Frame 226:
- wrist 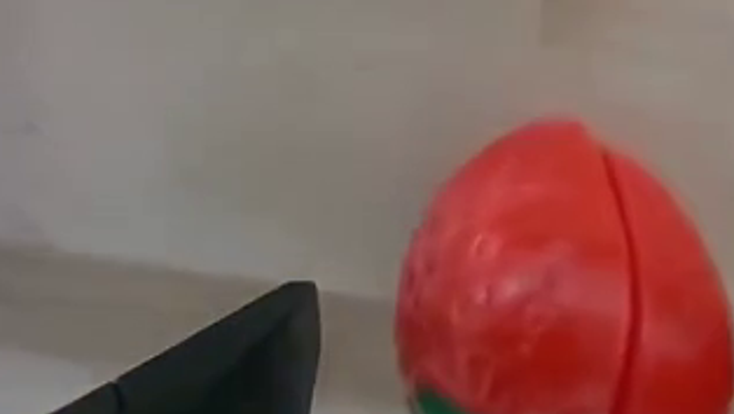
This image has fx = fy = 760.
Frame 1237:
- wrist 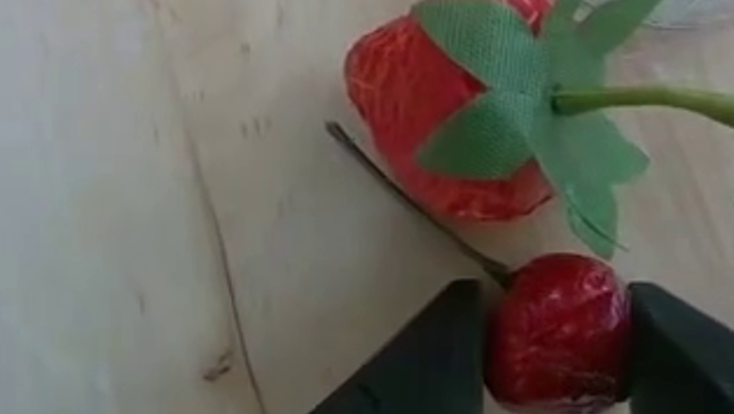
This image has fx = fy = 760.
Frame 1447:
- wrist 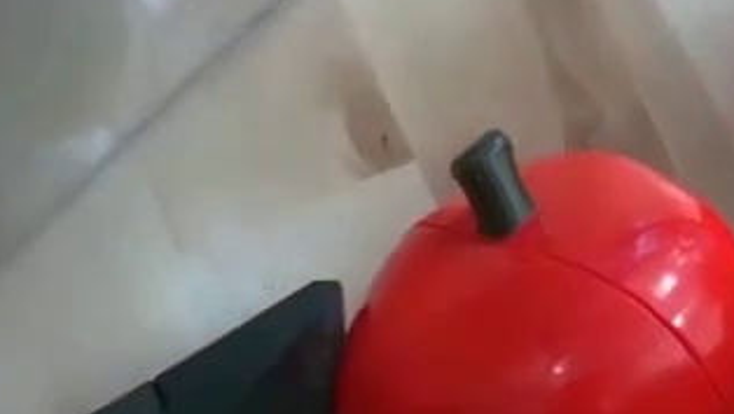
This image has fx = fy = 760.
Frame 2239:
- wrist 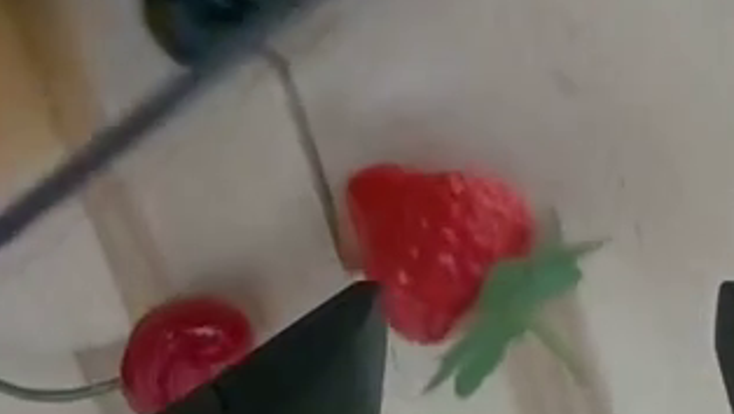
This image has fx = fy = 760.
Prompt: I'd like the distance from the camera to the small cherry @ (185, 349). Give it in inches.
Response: 5.6

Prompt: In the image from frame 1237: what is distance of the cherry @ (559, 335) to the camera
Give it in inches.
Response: 3.7

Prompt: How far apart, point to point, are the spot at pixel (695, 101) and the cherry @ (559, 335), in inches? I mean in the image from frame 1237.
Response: 1.3

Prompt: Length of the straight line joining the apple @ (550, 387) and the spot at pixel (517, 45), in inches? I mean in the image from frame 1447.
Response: 3.1

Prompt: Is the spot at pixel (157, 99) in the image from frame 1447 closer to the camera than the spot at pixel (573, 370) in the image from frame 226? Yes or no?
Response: no

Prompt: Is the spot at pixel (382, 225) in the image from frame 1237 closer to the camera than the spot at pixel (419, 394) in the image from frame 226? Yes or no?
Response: no

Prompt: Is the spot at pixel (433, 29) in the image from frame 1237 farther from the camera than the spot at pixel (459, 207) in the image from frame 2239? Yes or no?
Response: no

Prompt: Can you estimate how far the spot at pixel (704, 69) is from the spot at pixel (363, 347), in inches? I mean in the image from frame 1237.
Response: 2.6

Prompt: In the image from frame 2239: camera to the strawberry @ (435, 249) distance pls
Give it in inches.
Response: 5.0

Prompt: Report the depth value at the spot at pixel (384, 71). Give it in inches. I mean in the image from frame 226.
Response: 4.5

